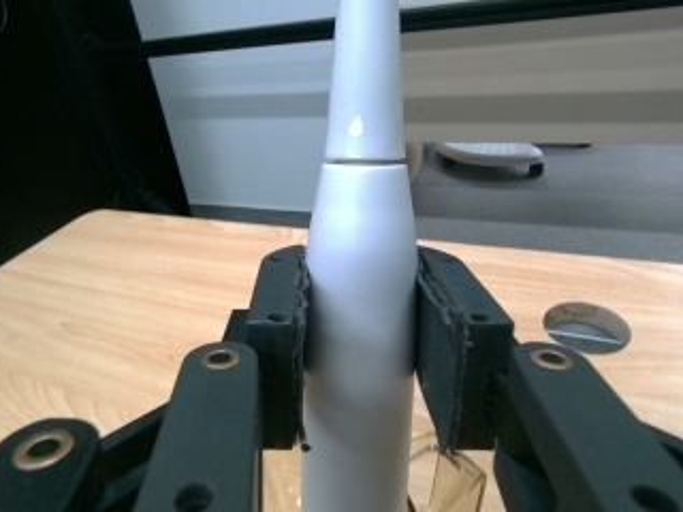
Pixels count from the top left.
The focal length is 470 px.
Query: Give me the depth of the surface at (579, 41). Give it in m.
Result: 1.058 m.
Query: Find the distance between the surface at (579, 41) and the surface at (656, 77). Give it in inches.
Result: 7.2 in.
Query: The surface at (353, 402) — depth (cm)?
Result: 9.3 cm.
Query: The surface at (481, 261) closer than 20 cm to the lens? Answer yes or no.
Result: No.
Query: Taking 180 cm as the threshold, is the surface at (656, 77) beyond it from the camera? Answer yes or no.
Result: No.
